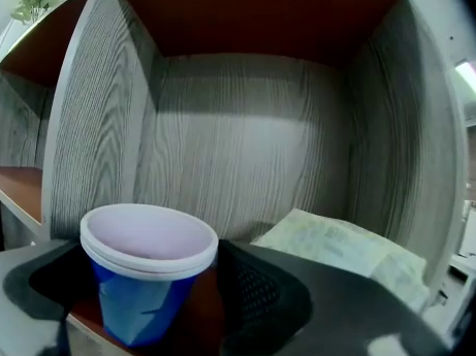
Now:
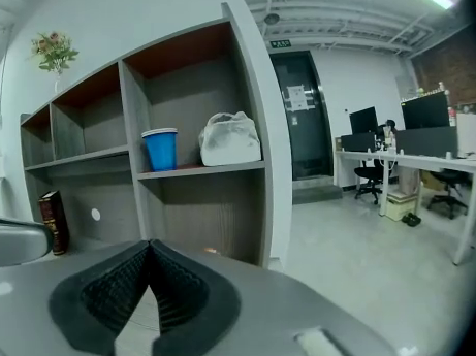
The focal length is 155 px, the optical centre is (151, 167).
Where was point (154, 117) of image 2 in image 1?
[155, 137]
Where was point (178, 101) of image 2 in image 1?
[218, 121]
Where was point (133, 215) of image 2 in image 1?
hidden
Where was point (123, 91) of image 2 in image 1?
[74, 47]
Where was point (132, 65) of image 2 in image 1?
[135, 4]
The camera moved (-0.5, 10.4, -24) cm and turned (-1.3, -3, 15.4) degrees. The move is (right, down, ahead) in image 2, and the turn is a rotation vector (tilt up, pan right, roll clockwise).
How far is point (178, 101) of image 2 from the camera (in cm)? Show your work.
In image 1: (218, 121)
Lens distortion: small
With the camera's turn undone = (218, 121) rotated by (1.3, 3, -15.4) degrees = (213, 98)
Disparity in x = 213 − 178 = 35 px
Pixels from centre = 213 − 151 = 62 px
Depth = (focal length × move right − pixels from centre × move ahead) / disparity = (155 × (-0.5) − 62 × (-24)) / 35 = (-77.5 − (-1488)) / 35 = 1410.5 / 35 = 40.3 cm
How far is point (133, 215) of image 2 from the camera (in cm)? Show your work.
In image 1: hidden, so can't triangulate
Depth by eye ≈ 50.7 cm
